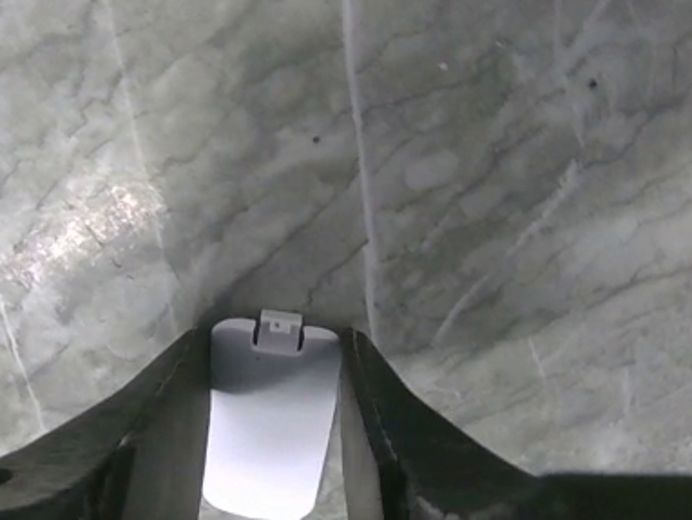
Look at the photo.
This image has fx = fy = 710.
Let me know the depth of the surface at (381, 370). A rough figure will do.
The depth is 0.11 meters.
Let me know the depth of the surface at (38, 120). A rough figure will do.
The depth is 0.12 meters.
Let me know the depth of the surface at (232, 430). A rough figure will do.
The depth is 0.16 meters.
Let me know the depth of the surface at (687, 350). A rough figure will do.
The depth is 0.16 meters.
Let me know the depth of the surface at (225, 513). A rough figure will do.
The depth is 0.18 meters.
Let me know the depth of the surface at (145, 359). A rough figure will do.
The depth is 0.15 meters.
